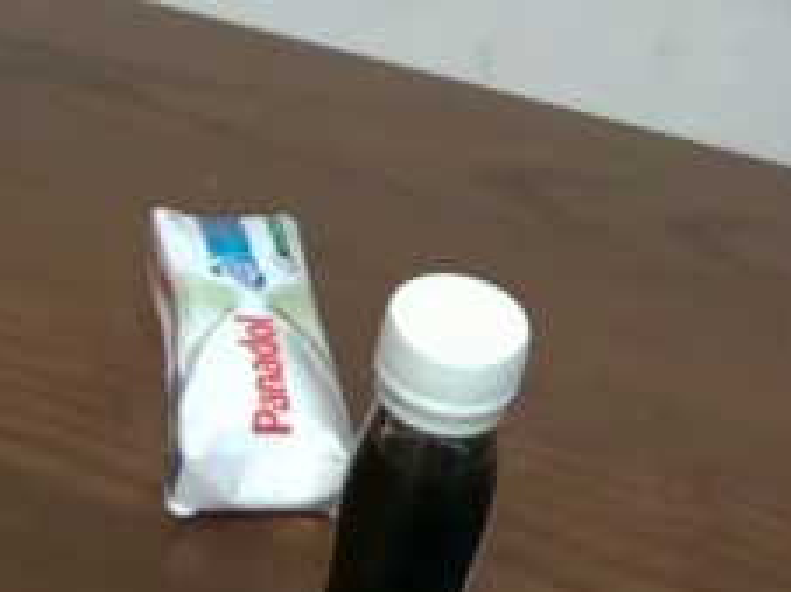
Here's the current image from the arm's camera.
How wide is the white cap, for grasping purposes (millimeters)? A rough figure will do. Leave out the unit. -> 28
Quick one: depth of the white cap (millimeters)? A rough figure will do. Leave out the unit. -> 222
